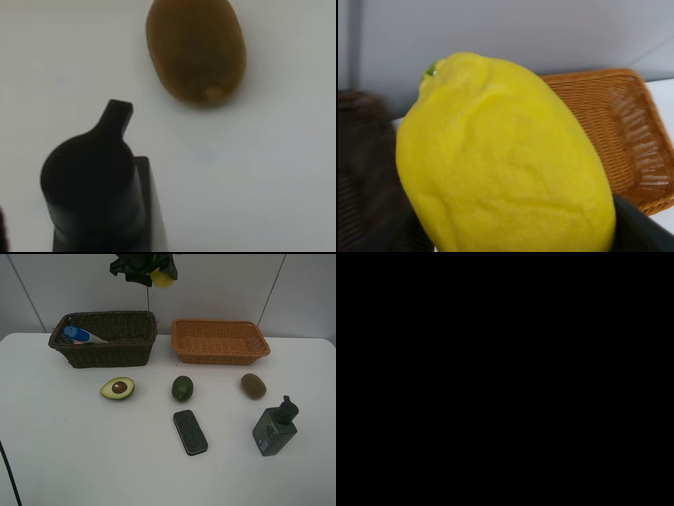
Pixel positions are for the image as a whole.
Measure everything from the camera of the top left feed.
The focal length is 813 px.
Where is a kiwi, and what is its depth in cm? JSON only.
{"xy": [195, 43], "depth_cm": 44.4}
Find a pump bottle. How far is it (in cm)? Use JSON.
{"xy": [106, 244], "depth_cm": 27.6}
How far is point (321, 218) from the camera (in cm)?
41.5
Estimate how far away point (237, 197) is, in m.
0.42
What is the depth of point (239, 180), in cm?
43.1
